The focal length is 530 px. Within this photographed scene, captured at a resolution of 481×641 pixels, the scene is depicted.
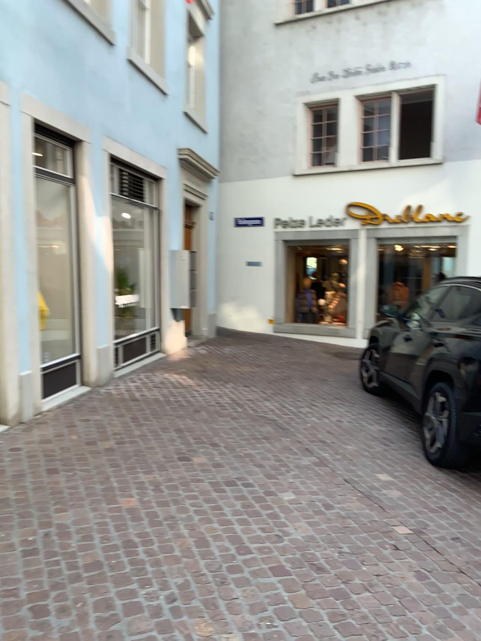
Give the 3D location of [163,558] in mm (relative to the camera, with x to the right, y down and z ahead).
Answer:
(-388, 1182, 2629)

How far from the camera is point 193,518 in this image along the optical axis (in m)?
3.07

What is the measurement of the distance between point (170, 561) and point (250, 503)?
831 millimetres

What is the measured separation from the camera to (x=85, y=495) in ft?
10.6

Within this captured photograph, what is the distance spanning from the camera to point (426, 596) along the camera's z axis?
2.54m

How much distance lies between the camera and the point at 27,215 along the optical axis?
4.50m

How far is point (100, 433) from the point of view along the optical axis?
4.38 m

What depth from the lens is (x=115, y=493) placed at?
3.30m

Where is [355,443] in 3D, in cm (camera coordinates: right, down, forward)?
(102, 111, 474)

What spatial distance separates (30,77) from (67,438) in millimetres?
3065

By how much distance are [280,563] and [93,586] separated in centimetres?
92

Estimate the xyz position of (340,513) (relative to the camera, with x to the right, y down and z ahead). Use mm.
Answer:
(619, 1215, 3328)

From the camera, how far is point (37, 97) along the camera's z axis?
15.2 feet

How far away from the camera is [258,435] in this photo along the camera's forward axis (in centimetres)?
472

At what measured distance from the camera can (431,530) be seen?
3.22 m

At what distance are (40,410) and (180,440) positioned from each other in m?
1.39
